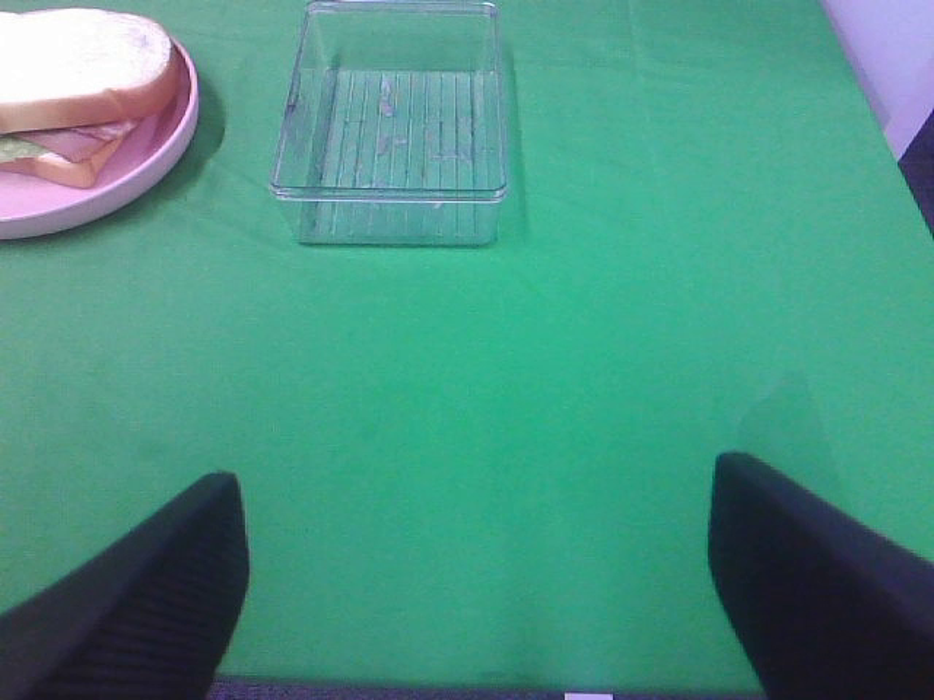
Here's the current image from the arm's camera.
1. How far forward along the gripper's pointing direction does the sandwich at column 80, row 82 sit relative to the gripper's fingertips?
37.2 centimetres
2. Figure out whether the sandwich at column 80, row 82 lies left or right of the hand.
Left
